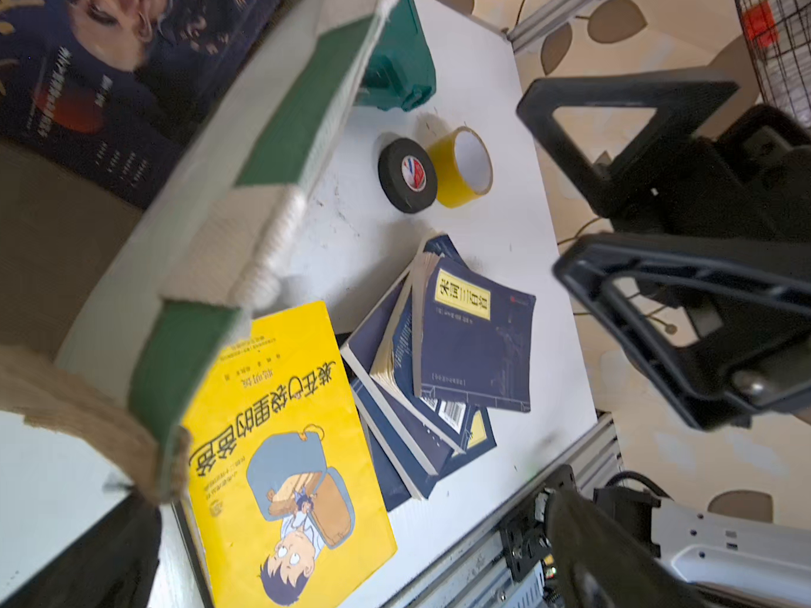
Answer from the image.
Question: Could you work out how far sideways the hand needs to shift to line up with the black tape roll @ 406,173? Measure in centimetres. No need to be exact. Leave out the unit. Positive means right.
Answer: +6

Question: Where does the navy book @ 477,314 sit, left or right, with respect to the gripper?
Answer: right

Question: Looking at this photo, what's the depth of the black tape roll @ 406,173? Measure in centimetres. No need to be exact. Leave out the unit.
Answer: 48

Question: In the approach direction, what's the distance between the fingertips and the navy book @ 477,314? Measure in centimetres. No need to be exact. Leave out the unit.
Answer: 30

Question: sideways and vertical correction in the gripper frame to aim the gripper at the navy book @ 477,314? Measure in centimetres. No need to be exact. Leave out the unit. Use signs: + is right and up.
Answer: [+13, -13]

